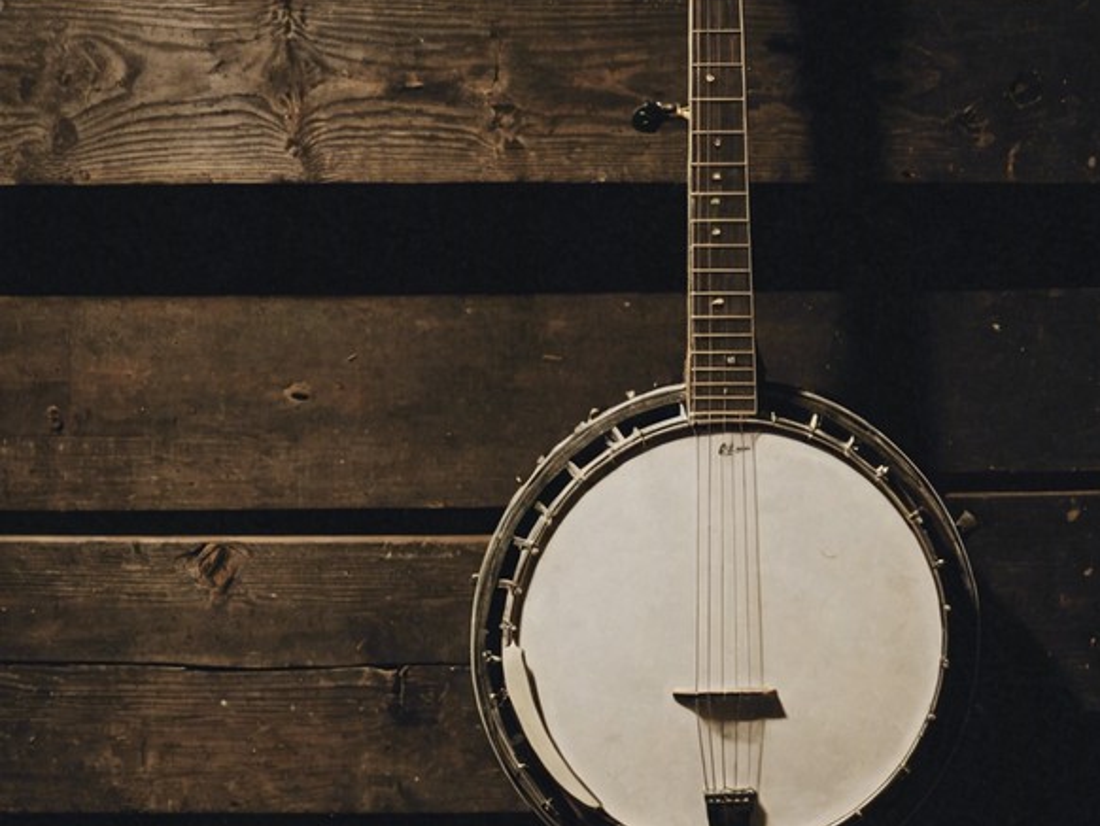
viewer distance to the banjo bridge at (732,704) (m):
1.18
true distance the banjo neck at (717,195) to the banjo bridge at (732,704) (m):
0.34
the banjo head at (722,641) → pixel (267,250) length (m):
0.46
sensor-to-pixel (267,250) distance (m):
1.33
the banjo head range from camera (m):
1.18
